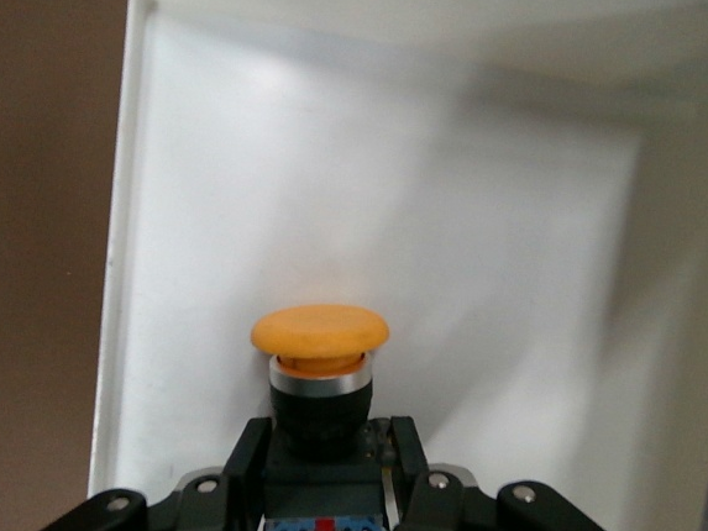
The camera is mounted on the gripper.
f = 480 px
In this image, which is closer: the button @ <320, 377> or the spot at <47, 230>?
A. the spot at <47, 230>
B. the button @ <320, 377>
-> B
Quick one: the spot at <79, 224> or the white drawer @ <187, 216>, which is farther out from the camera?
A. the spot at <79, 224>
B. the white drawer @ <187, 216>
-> A
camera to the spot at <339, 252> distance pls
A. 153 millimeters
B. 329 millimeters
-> A
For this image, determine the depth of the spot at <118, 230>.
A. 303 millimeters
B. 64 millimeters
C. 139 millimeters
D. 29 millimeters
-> C
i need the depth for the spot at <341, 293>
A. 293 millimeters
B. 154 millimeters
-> B
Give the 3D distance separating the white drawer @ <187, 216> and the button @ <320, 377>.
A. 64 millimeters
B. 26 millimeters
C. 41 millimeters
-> A
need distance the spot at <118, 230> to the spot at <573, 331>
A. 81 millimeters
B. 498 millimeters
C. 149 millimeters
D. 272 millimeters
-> C
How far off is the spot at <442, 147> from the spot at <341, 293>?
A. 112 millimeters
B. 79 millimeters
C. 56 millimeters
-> C
